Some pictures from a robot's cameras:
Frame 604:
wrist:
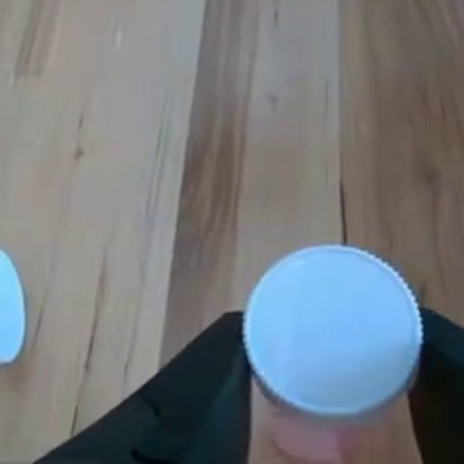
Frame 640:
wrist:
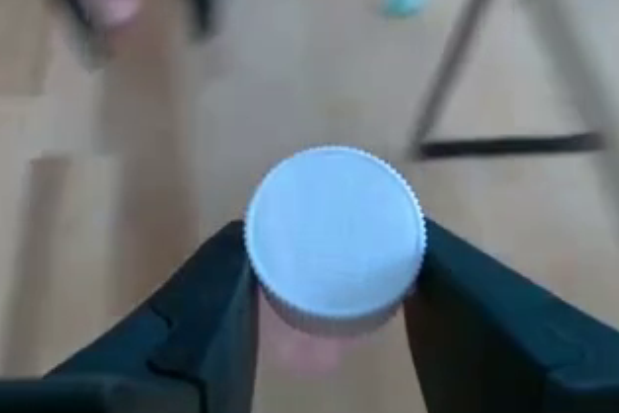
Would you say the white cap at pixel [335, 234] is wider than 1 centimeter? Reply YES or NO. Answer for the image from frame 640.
YES

